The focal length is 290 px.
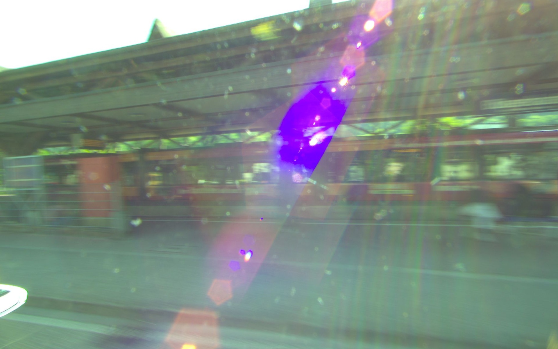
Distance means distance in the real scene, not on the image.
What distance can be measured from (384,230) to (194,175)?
13190 mm

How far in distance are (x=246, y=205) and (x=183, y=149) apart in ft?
22.9

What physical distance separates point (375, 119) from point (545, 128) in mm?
8679

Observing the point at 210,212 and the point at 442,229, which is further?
the point at 210,212

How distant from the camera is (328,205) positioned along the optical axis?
41.4 ft

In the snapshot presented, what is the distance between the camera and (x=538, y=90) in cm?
639

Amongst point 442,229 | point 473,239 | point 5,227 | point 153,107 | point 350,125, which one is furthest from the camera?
point 350,125

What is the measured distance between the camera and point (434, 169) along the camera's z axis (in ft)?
43.7

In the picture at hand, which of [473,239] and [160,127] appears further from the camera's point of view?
[160,127]

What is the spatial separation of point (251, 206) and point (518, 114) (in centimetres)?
1014

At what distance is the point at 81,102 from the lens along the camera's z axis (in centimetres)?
671

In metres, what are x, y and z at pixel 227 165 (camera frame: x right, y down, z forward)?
(-3.10, -0.80, 17.03)

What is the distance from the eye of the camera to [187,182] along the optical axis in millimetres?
17094

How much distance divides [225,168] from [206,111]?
8858 mm

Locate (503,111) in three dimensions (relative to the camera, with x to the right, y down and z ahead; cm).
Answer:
(448, -132, 570)

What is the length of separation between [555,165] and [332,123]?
38.5 ft

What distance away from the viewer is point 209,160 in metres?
16.1

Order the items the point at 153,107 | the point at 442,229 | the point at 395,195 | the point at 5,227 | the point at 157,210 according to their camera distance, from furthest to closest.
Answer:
the point at 157,210
the point at 395,195
the point at 5,227
the point at 442,229
the point at 153,107

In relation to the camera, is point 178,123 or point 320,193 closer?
point 178,123

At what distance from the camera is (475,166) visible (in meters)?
12.8

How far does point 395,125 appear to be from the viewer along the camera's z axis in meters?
18.9

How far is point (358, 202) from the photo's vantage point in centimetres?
1335

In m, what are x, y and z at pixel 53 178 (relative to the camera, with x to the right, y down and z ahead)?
(-18.35, -0.10, 23.20)
